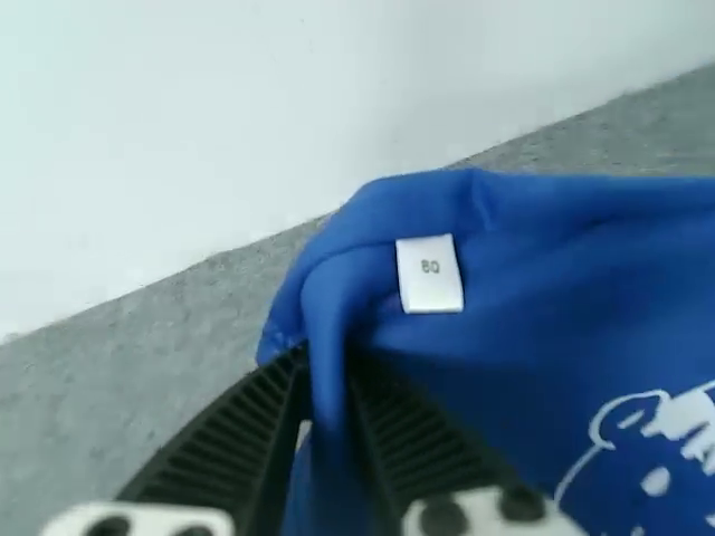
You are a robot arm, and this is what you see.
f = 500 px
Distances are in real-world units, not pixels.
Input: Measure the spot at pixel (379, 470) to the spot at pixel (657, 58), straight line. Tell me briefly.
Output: Straight line: 37.2 centimeters.
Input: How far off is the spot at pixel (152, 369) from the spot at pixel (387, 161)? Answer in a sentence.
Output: I get 22.1 centimeters.
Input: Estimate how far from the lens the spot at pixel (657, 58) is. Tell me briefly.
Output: Approximately 34.3 centimeters.
